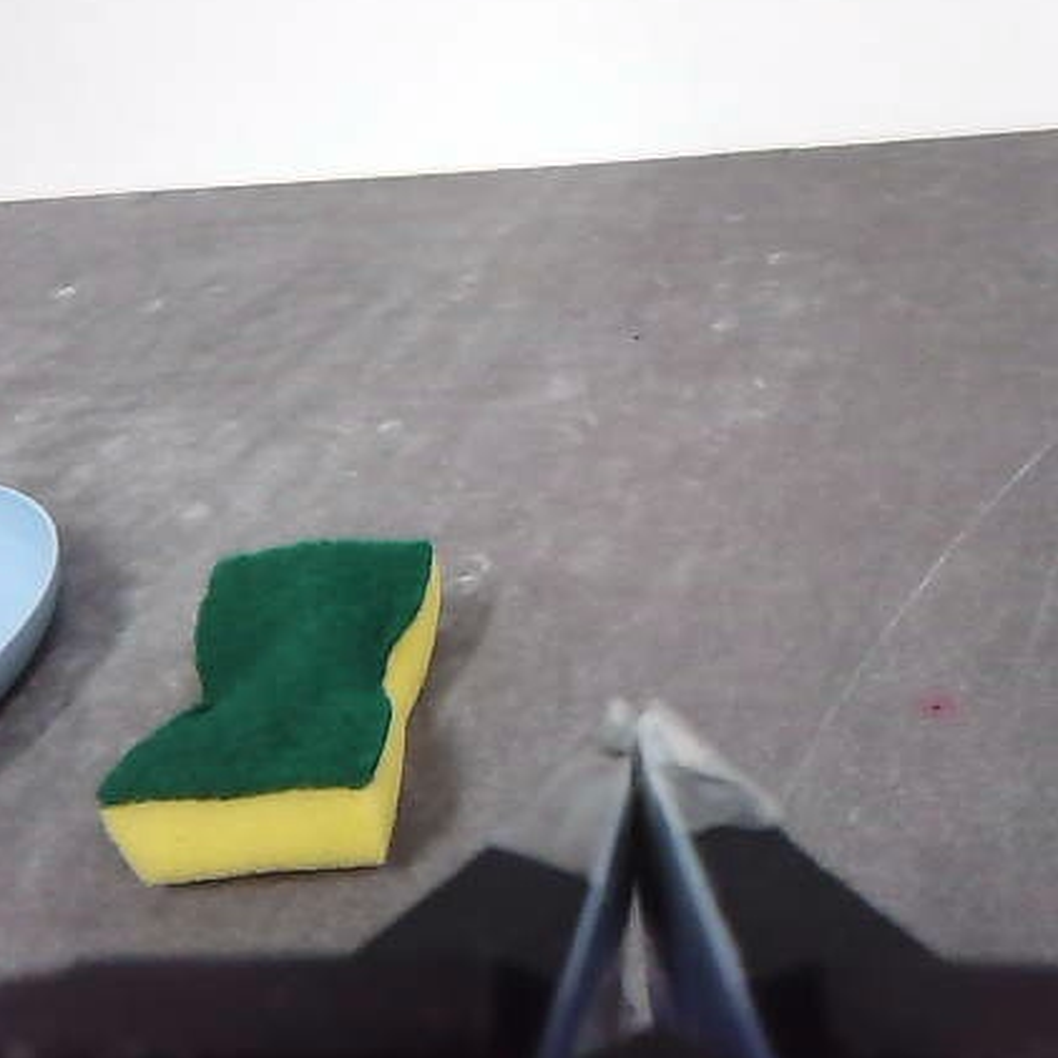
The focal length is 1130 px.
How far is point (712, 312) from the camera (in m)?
0.54
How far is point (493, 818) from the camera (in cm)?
29.0
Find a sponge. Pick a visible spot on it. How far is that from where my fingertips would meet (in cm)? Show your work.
Where the fingertips would meet: at (637, 740), depth ≈ 13.4 cm
Sponge: at (270, 777), depth ≈ 27.0 cm
Ahead = object depth - fingertip depth = 27.0 - 13.4 = 13.6 cm
Right of the fingertips ≈ -8.7 cm
Down from the fingertips ≈ 3.5 cm
Straight-line distance = √(ahead² + right² + down²) = √(13.6² + (-8.7)² + 3.5²) = 16.5 cm
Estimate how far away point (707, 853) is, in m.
0.10
